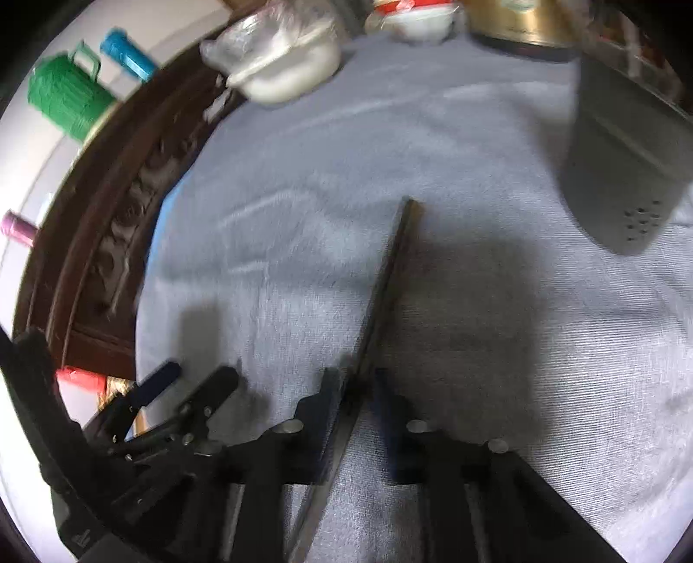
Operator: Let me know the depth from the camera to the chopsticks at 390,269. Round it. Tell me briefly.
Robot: 13 cm.
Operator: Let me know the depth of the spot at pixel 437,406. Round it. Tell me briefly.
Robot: About 11 cm from the camera.
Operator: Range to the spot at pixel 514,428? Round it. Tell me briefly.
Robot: Estimated at 9 cm.
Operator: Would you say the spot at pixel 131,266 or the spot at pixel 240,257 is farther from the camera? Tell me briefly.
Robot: The spot at pixel 131,266 is the more distant one.
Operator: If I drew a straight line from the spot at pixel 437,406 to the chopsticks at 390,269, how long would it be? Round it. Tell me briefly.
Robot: 7 cm
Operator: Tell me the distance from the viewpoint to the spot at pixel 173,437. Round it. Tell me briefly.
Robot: 10 cm.
